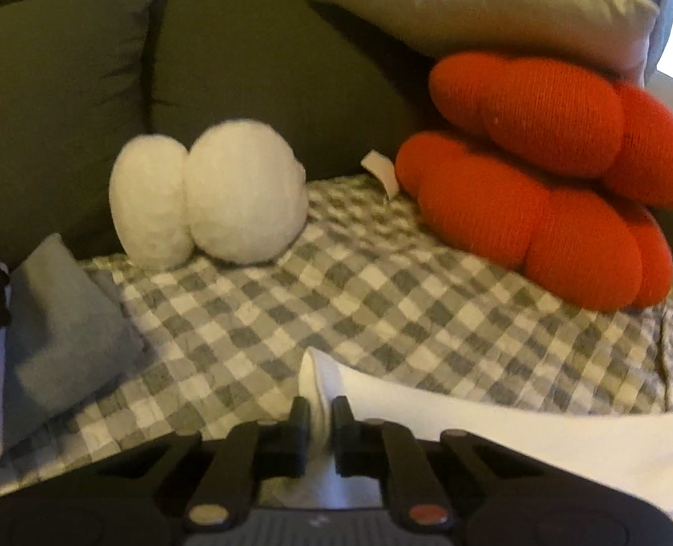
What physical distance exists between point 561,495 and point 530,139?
1.044ft

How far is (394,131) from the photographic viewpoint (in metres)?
0.475

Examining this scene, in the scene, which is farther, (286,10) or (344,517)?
(286,10)

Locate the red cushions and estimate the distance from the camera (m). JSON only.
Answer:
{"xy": [557, 121], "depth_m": 0.268}

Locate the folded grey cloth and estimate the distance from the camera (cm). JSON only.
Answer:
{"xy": [61, 325], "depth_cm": 14.8}

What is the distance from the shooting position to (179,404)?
18.0 cm

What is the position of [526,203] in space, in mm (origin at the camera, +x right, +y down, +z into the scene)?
(175, -67, 311)

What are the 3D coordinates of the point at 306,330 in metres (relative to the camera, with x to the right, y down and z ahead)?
(-0.019, 0.037, 0.242)

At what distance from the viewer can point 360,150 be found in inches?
18.07

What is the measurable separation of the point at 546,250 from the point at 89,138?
41.0cm

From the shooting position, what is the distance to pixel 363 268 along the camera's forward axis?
0.282 meters

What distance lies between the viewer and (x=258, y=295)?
0.265m

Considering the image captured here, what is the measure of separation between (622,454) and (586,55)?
0.344 metres

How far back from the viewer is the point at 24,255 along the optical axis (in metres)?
0.232

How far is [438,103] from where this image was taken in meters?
0.389

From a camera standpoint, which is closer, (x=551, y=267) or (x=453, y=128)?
(x=551, y=267)

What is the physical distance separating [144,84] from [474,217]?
0.353 m

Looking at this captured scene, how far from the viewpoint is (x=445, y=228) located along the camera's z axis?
1.142ft

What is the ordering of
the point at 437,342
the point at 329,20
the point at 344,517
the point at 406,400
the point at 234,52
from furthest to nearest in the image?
the point at 329,20 > the point at 234,52 > the point at 437,342 > the point at 406,400 > the point at 344,517
